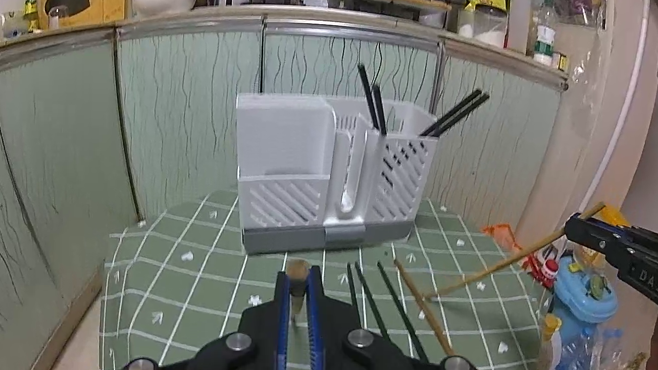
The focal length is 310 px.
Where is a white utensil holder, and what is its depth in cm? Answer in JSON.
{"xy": [320, 178], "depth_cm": 34.9}
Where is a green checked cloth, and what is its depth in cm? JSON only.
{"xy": [181, 281], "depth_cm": 34.0}
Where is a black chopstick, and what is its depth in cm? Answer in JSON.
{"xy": [363, 73], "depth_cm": 29.0}
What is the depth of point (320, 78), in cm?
73.5
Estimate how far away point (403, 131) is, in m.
0.413
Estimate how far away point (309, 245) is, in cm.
39.6
